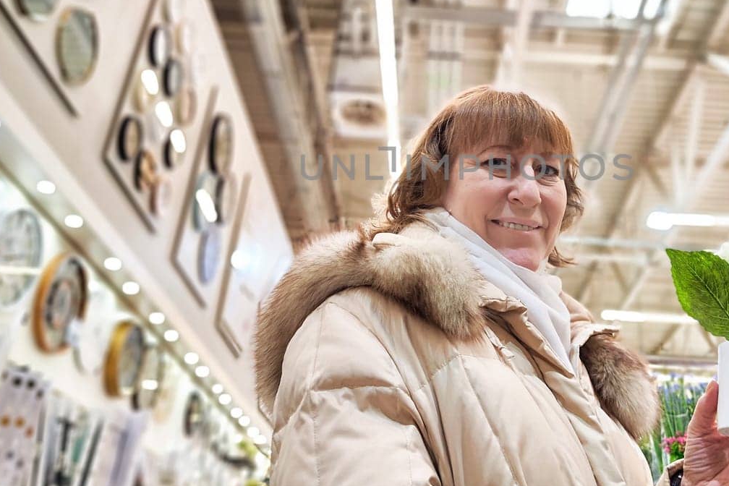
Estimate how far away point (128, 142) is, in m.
4.562
